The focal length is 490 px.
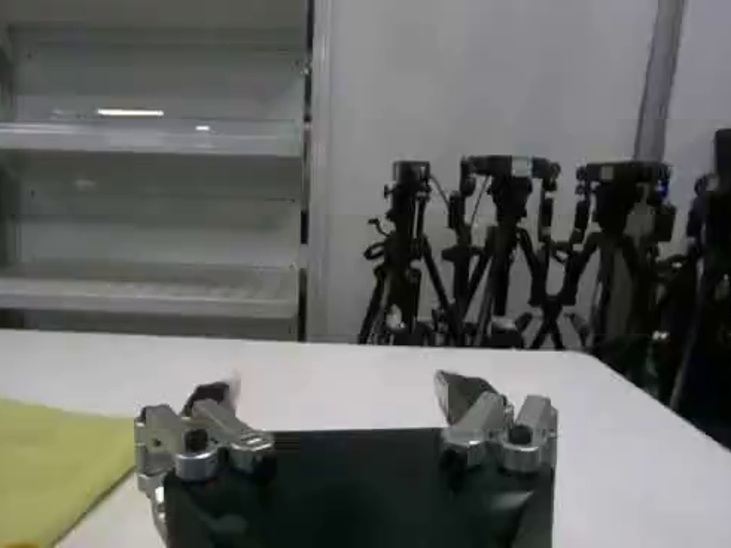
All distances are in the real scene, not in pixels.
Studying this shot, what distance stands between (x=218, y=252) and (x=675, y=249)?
140.9 cm

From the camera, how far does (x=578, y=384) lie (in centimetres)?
58.5

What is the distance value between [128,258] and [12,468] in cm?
120.3

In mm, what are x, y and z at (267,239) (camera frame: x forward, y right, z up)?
(1451, -293, 103)

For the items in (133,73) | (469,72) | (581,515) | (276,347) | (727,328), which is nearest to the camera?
(581,515)

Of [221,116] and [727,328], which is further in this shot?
[221,116]

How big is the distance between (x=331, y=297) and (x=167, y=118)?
738 millimetres

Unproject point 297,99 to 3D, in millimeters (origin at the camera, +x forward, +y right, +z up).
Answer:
(1427, -201, 506)

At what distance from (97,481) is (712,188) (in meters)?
1.45

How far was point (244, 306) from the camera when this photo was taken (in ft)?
3.59

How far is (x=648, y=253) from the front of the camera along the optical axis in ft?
4.03

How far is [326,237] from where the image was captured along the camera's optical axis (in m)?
1.57

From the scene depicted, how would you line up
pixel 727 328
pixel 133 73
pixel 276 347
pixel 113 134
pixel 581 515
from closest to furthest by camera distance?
1. pixel 581 515
2. pixel 276 347
3. pixel 113 134
4. pixel 727 328
5. pixel 133 73

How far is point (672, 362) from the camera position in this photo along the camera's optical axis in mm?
1307

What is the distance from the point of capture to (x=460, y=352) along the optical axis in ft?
2.21

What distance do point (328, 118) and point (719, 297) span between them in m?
1.13

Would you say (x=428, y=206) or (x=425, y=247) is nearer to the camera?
(x=425, y=247)

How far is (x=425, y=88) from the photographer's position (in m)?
1.61

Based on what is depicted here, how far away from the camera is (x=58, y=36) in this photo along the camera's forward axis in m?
1.35

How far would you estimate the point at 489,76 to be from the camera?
1627 millimetres

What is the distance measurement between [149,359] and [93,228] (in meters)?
1.03

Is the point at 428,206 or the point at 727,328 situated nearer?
the point at 727,328

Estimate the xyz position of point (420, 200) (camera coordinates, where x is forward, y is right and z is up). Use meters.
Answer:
(1.102, 0.119, 0.162)
